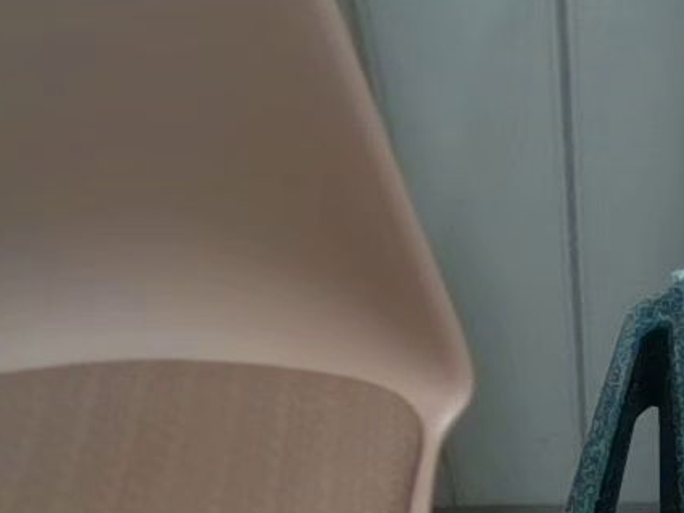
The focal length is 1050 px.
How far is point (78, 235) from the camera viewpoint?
0.587 metres

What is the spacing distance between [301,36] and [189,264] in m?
0.157

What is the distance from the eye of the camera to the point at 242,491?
517mm

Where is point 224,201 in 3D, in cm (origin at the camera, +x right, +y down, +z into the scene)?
(-5.4, -2.6, 55.6)

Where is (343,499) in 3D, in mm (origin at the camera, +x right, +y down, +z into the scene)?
(1, 114, 501)

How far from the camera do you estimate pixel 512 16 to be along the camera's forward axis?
623mm

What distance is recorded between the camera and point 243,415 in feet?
1.805

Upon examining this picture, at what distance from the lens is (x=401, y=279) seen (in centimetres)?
54.4

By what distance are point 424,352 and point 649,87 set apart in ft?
0.723

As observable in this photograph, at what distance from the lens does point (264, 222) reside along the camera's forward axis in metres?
0.559

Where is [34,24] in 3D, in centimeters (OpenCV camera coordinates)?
(-12.5, -9.7, 50.5)

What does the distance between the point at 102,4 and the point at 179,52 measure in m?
0.035

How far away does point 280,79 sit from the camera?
1.645ft

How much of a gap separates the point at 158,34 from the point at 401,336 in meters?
0.187

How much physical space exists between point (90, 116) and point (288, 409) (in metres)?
0.164

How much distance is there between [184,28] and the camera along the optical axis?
1.612 feet

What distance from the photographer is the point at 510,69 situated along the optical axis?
648mm

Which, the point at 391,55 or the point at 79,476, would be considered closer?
the point at 79,476

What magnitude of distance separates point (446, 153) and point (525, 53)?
0.094m
